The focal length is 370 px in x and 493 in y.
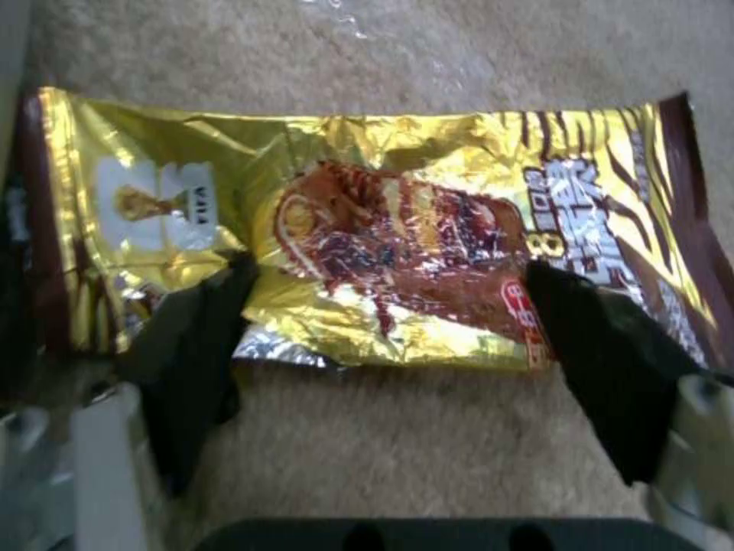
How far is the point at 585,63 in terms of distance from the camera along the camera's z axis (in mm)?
180

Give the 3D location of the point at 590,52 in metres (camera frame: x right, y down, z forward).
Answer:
(0.111, -0.085, 0.184)

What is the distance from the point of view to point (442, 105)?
15.3 cm

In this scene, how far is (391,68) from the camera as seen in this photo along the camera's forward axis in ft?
0.517

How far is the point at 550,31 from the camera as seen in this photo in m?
0.181

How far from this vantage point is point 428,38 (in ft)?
0.525

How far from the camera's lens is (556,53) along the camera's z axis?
17.6cm

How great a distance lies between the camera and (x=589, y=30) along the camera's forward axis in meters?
0.190

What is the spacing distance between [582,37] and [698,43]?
8.9 cm

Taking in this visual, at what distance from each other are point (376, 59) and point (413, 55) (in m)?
0.016

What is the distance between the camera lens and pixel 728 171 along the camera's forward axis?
179 mm

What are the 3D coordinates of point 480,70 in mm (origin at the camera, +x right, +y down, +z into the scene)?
(49, -68, 161)

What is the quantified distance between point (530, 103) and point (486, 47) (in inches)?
1.06

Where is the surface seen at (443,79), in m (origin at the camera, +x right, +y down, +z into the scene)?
(0.032, -0.063, 0.157)

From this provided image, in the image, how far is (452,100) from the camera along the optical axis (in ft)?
0.507
